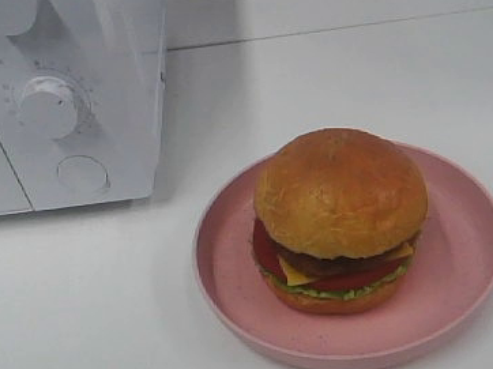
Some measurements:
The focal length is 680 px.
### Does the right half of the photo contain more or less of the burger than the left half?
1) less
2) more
2

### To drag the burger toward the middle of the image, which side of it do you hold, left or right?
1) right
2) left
2

